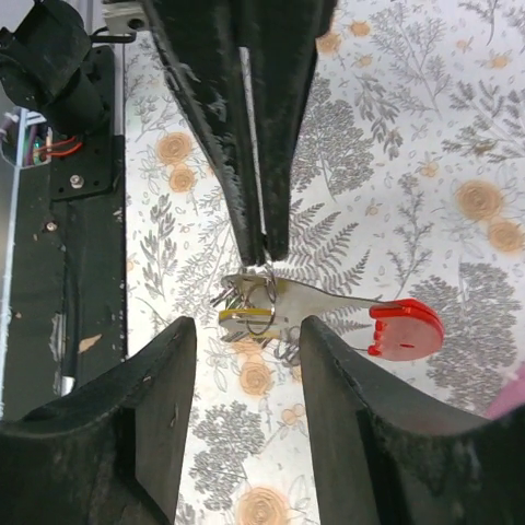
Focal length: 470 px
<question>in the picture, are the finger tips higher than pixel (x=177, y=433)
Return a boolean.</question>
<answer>True</answer>
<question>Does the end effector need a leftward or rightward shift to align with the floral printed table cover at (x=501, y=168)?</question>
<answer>Right</answer>
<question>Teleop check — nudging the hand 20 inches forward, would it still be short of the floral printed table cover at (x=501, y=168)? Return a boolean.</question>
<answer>False</answer>
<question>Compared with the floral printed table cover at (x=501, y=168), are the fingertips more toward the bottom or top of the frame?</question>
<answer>Bottom</answer>
